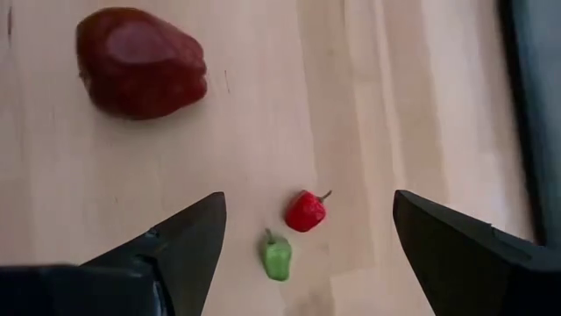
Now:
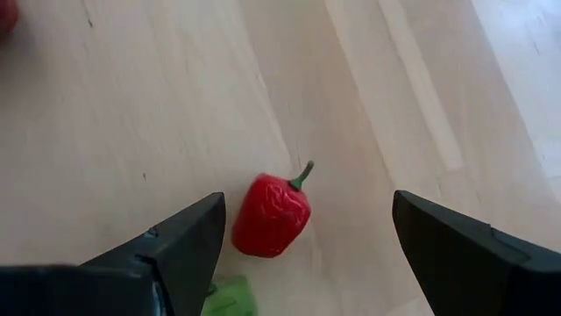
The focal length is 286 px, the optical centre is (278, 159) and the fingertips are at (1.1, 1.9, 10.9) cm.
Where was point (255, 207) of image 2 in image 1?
[300, 207]
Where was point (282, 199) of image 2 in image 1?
[314, 206]
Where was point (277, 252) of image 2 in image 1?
[306, 230]
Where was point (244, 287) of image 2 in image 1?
[289, 243]
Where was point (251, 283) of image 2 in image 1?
[289, 243]
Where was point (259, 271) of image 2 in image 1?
[293, 237]
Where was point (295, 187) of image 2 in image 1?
[320, 200]
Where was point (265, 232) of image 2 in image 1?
[302, 219]
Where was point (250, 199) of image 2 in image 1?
[298, 203]
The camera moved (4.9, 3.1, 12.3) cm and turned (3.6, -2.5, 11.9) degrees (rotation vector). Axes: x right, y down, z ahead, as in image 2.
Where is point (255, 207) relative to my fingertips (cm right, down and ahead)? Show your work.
In image 1: (300, 207)
Lens distortion: small
With the camera's turn undone = (300, 207) rotated by (-3.6, 2.5, -11.9) degrees = (324, 219)
Disparity in x = 324 − 255 = 69 px
Pixels from centre = 324 − 278 = 46 px
Depth = (focal length × move right − pixels from centre × move ahead) / disparity = (286 × 4.9 − 46 × 12.3) / 69 = (1401.4 − 565.8) / 69 = 835.6 / 69 = 12.1 cm
Right of the camera = (x − centre x) × depth / focal length = (255 − 278) × 12.1 / 286 = -1.0 cm
Down from the camera = (y − centre y) × depth / focal length = (207 − 159) × 12.1 / 286 = 2.0 cm
From the fingertips = (right, down, depth) − fingertips = (-1.0, 2.0, 12.1) − (1.1, 1.9, 10.9) = (-2.1, 0.1, 1.2) cm
Is that point where the fingertips would close? maybe
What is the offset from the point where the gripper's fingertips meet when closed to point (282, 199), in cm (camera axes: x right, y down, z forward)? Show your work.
In image 1: (314, 206)
Lens distortion: small
With the camera's turn undone = (314, 206) rotated by (-3.6, 2.5, -11.9) degrees = (338, 215)
Disparity in x = 338 − 282 = 56 px
Pixels from centre = 338 − 278 = 60 px
Depth = (focal length × move right − pixels from centre × move ahead) / disparity = (286 × 4.9 − 60 × 12.3) / 56 = (1401.4 − 738) / 56 = 663.4 / 56 = 11.8 cm
Right of the camera = (x − centre x) × depth / focal length = (282 − 278) × 11.8 / 286 = 0.2 cm
Down from the camera = (y − centre y) × depth / focal length = (199 − 159) × 11.8 / 286 = 1.7 cm
From the fingertips = (right, down, depth) − fingertips = (0.2, 1.7, 11.8) − (1.1, 1.9, 10.9) = (-0.9, -0.2, 0.9) cm
Is that point where the fingertips would close? maybe
